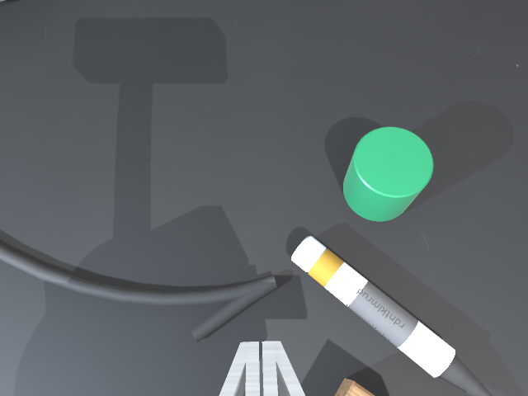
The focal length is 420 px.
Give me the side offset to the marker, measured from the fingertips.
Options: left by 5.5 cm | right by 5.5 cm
right by 5.5 cm

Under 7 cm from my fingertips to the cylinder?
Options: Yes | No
No

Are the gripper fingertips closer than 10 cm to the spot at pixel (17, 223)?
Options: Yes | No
No

